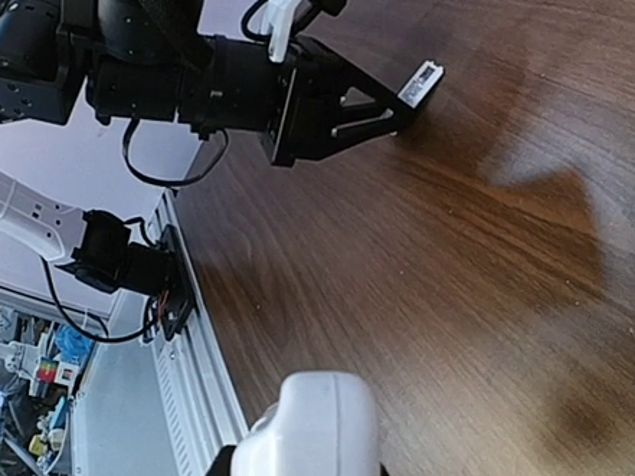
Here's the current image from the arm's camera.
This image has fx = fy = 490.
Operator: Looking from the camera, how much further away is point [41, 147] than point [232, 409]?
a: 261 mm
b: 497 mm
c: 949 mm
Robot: a
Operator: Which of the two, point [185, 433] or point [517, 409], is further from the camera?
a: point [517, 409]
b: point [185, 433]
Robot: b
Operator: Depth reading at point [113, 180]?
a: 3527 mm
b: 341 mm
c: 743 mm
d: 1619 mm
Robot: c
